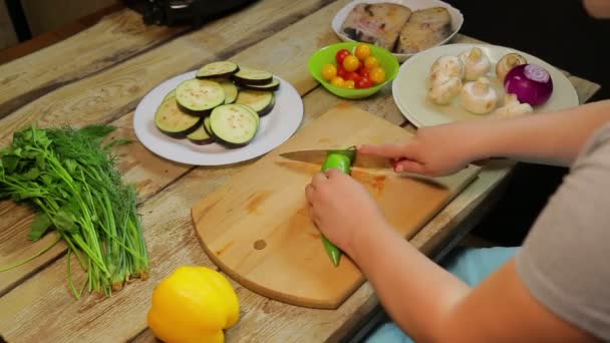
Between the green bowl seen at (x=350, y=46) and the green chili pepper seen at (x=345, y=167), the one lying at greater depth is the green bowl.
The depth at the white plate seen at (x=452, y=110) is 119.4 centimetres.
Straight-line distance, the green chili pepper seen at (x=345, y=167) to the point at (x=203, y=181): 17.6 centimetres.
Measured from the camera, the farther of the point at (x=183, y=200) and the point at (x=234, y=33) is the point at (x=234, y=33).
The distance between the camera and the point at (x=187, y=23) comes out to 140.2 centimetres.
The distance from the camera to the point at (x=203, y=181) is 112.1 centimetres.
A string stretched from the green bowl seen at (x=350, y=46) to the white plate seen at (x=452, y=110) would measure 18.8 centimetres.
